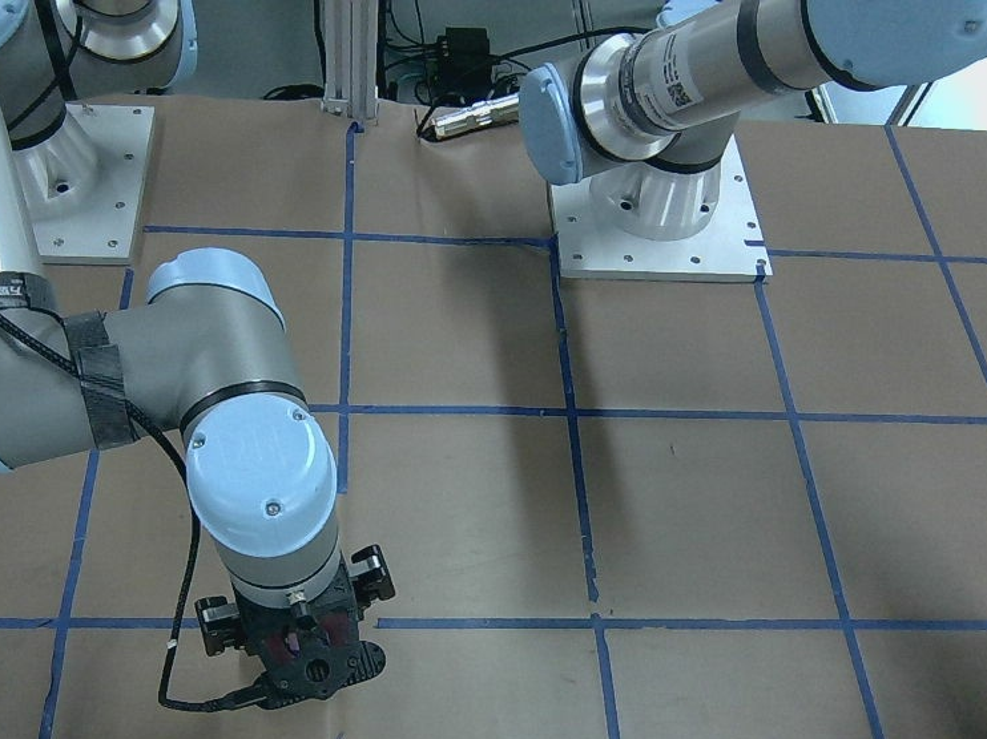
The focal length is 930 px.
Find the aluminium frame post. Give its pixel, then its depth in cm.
(350, 75), 114.5 cm
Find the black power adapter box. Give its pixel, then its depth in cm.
(458, 64), 223.9 cm
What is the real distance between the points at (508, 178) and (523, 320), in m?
0.22
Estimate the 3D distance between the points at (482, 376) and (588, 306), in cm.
16.1
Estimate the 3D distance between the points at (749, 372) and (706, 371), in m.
0.05
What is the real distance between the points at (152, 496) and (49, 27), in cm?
47.4
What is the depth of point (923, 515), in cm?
94.3
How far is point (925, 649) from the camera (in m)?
0.87
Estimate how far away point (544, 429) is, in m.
0.97
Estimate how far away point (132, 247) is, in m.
1.06
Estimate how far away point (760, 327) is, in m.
1.05
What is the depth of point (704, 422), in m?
0.99
